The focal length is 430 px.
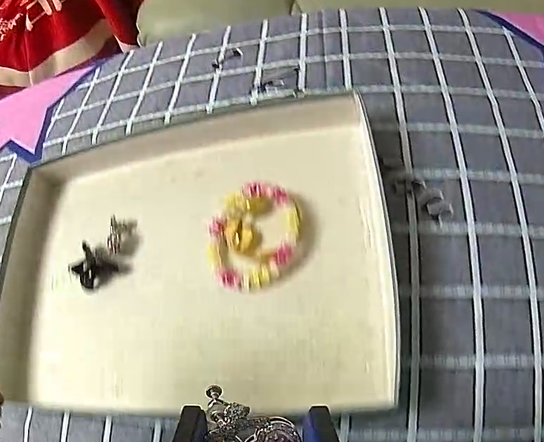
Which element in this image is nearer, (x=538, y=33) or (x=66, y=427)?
(x=66, y=427)

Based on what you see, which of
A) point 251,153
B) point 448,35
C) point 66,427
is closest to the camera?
point 66,427

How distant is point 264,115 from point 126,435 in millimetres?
243

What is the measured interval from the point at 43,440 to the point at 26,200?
205 mm

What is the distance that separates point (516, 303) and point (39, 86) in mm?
557

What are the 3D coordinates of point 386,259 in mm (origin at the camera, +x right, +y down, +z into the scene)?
(65, 20, 239)

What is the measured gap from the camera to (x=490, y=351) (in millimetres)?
221

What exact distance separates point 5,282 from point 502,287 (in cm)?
36.2

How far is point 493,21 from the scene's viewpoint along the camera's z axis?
0.351m

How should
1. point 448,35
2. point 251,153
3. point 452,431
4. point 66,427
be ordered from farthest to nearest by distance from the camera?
1. point 448,35
2. point 251,153
3. point 66,427
4. point 452,431

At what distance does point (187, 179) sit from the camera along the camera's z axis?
0.328 metres

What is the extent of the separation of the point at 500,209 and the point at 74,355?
31.6 centimetres

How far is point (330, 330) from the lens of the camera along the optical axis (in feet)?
0.814

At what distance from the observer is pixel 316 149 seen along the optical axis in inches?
12.40

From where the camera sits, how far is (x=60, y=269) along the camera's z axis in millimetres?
320

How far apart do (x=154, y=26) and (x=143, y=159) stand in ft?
1.171

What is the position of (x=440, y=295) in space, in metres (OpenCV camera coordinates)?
(0.102, 0.042, 0.245)

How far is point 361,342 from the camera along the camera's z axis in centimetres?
24.1

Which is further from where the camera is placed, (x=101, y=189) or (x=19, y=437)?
(x=101, y=189)

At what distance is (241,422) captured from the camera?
11.4 cm

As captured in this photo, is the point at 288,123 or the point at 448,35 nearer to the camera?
the point at 288,123

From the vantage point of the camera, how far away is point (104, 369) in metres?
0.269

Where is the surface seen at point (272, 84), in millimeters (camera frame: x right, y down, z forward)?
(1, -119, 361)
